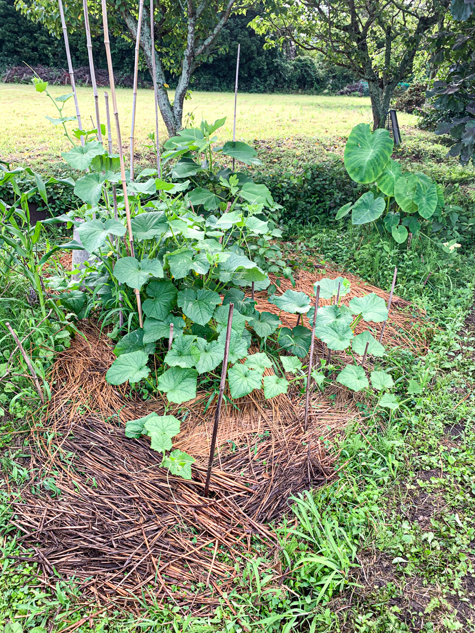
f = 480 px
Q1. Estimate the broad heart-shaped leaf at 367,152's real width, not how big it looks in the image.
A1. 0.33 m

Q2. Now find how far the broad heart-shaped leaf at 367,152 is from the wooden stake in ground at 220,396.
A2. 2.49 m

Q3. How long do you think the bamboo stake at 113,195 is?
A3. 1.11 m

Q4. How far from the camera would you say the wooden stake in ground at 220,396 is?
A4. 1.75 m

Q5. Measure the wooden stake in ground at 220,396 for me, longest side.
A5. 0.74 m

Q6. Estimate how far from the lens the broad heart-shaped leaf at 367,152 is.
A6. 3.48 m

